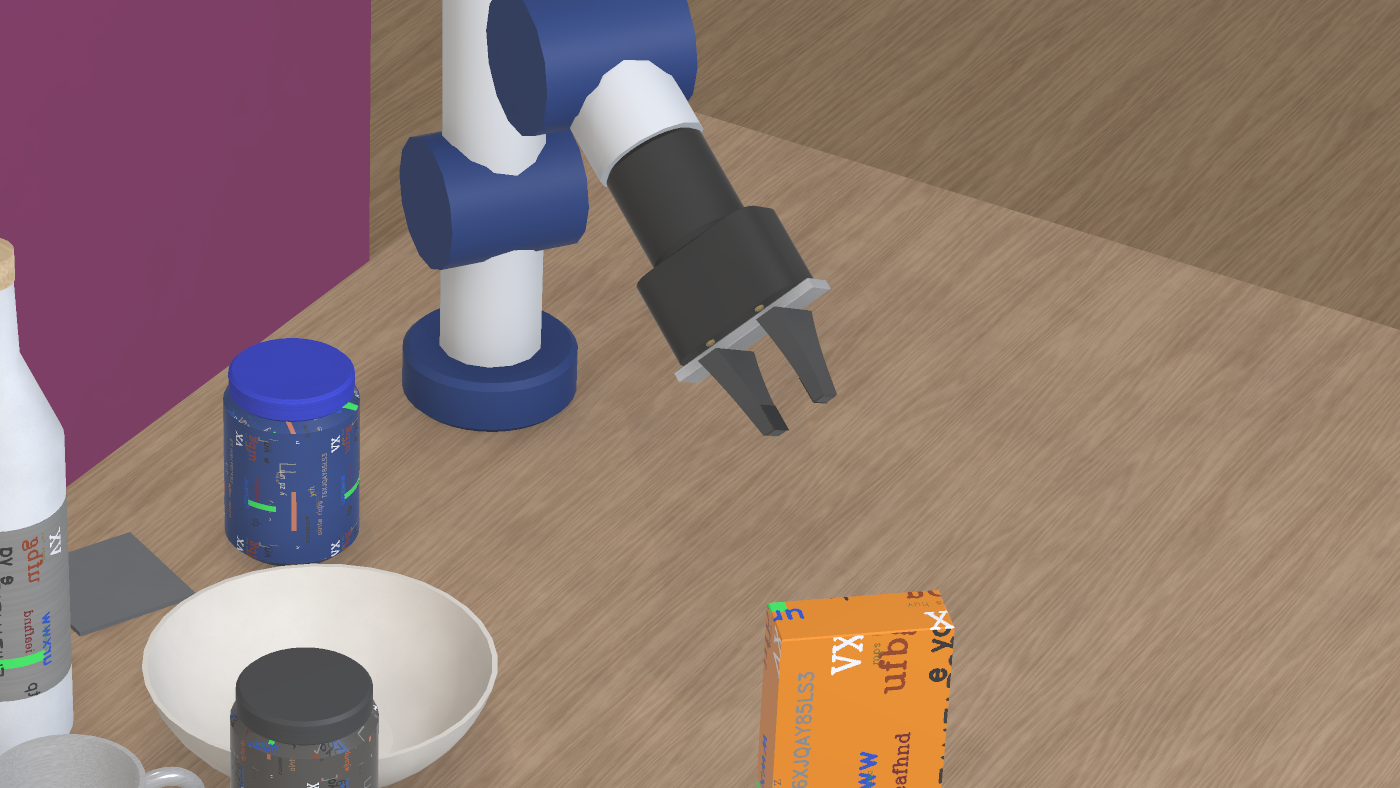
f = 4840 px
How far is the spot at pixel (915,40) from where the picture was taken (m)? Tell me briefly. Answer: Around 5.20 metres.
What's the camera depth reading for the jar seen at (291,452) (m)? Tell me briefly. Answer: Around 2.78 metres.
What distance separates the tile seen at (119,584) from the camera (m)? Tell me briefly. Answer: Approximately 2.80 metres.
How far back from the lens is the spot at pixel (337,744) (m)? Tell me briefly. Answer: Depth: 2.47 metres.
What depth would a depth sensor at the camera report for the bowl seen at (339,612) (m)? Tell me briefly. Answer: Roughly 2.73 metres from the viewpoint.
how far away is the spot at pixel (1005,258) from the camera in this shot
Answer in m. Answer in a sentence. Answer: It's roughly 3.17 metres from the lens.
Tell me the distance from the viewpoint to the spot at pixel (426,249). Answer in m. Tell me briefly. Answer: 2.93 metres, roughly.
Using depth, how far is the jar seen at (291,452) from the bowl seen at (339,612) (m)? Tell me briefly. Answer: Somewhere around 0.11 metres.
